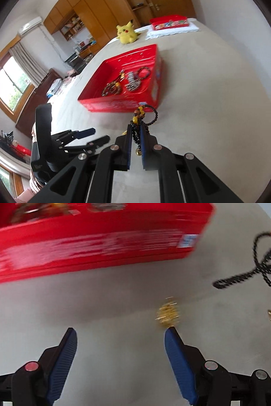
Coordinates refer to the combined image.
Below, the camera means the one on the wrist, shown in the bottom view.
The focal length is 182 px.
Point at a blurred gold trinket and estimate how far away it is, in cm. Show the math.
Position in the image: (168, 313)
Edge pixels: (160, 306), (178, 320)
Size in the image = √((178 − 160)² + (320 − 306)²) = 23 px
Actual size ≈ 2.1 cm
Distance from the camera = focal length × actual size / size in the image = 182 × 2.1 / 23 = 16.6 cm
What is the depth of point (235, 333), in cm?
15.7
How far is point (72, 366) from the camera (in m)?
0.13
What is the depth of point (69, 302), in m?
0.15
